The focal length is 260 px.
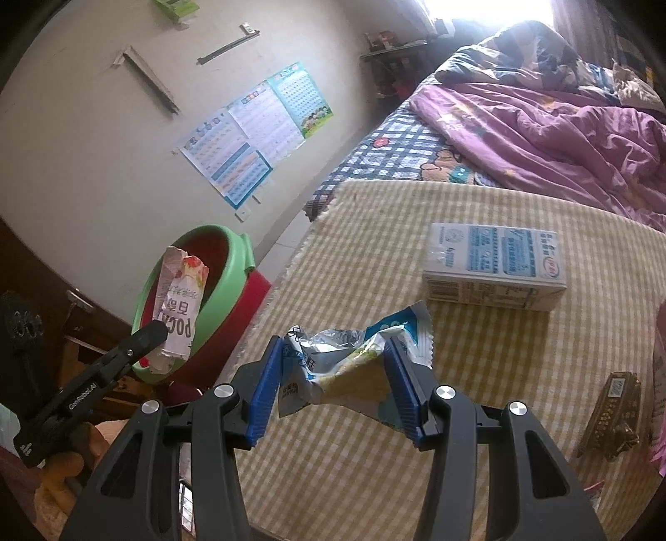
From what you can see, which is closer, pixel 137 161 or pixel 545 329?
pixel 545 329

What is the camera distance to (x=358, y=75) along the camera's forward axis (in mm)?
1881

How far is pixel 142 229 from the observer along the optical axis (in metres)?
1.124

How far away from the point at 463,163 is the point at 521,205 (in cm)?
70.6

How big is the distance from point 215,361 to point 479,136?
106.1 centimetres

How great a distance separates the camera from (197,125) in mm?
1153

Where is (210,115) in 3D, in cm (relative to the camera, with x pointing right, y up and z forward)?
(-73.9, 99.8, 118.5)

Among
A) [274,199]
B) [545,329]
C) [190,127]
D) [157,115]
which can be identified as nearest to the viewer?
[545,329]

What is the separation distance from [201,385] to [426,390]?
28.9cm

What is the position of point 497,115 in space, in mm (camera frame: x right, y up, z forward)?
(682, 686, 730)

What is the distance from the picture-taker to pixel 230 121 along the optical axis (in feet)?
4.234

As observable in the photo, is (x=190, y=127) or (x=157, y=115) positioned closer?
(x=157, y=115)

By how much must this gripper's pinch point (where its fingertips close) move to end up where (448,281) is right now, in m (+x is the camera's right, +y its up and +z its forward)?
(0.081, 0.036, 0.041)

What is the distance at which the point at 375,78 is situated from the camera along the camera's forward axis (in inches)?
79.74

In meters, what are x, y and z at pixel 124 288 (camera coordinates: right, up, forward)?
(-1.205, -0.045, 1.118)

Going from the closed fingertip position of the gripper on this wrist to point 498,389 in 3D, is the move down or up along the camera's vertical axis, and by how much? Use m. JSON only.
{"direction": "down", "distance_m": 0.040}

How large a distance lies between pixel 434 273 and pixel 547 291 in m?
0.087

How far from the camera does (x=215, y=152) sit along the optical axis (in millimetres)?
1301

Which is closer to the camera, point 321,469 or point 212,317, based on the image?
point 321,469

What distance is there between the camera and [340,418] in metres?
0.181

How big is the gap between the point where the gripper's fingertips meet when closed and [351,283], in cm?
12.6

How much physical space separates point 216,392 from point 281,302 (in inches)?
8.03

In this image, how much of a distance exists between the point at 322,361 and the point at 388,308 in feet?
0.372

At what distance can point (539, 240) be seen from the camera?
0.144 m

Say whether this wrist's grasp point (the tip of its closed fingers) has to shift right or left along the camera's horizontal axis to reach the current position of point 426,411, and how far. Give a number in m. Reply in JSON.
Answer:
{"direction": "right", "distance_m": 0.028}

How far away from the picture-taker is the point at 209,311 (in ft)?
0.776

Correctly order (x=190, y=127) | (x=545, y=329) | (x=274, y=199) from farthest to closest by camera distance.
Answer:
(x=274, y=199)
(x=190, y=127)
(x=545, y=329)
